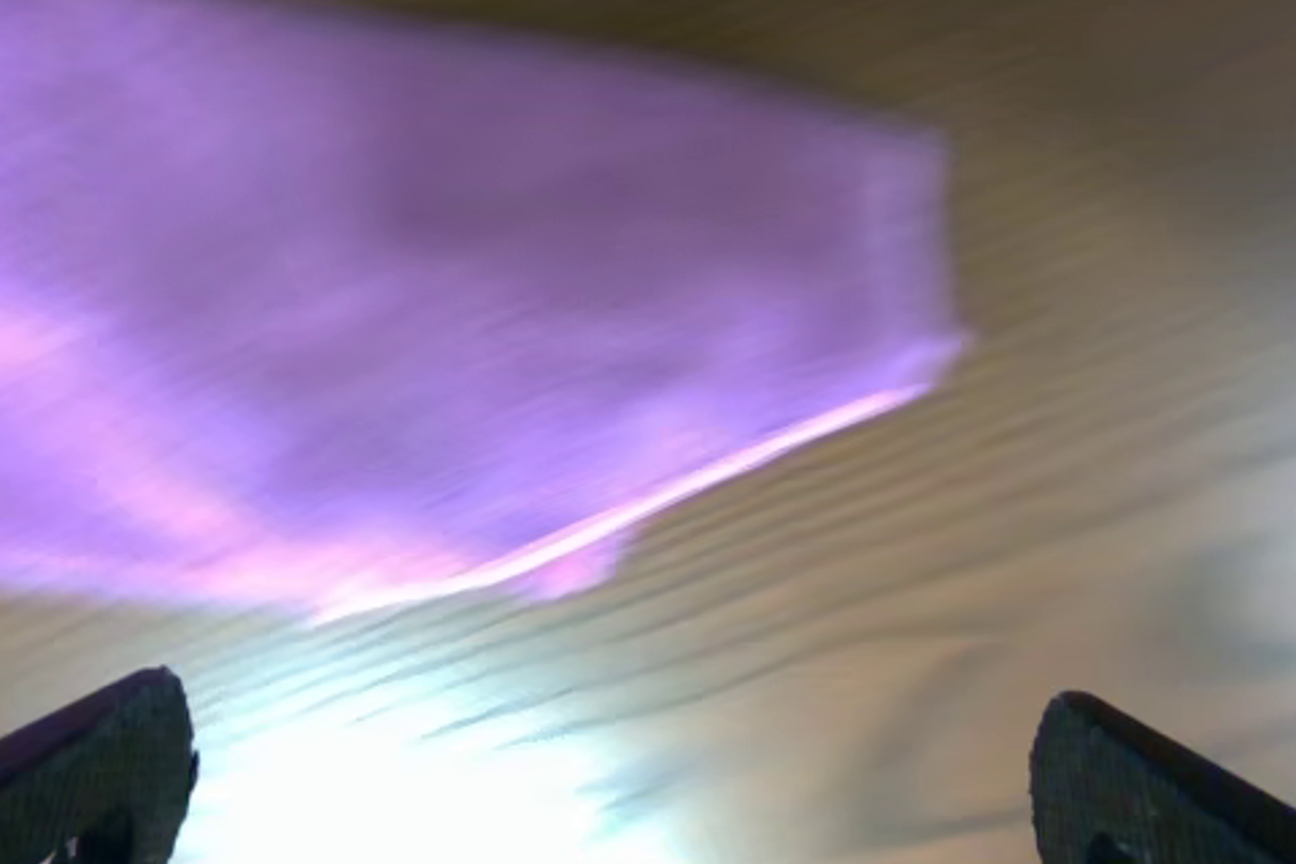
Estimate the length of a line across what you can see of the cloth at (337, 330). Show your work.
Physical span ≈ 13.3 cm
Endpoints: (312, 610), (367, 18)
Span in pixels = √((367 − 312)² + (610 − 18)²) = 595 px
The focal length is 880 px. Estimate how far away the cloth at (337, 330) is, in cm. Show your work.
Distance from the camera = focal length × physical span ÷ span in pixels = 880 × 13.3 ÷ 595 = 19.7 cm
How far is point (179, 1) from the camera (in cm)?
18.8
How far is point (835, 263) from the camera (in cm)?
20.7
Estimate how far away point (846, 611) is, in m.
0.214
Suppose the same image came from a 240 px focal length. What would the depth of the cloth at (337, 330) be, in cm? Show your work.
Distance from the camera = focal length × physical span ÷ span in pixels = 240 × 13.3 ÷ 595 = 5.4 cm
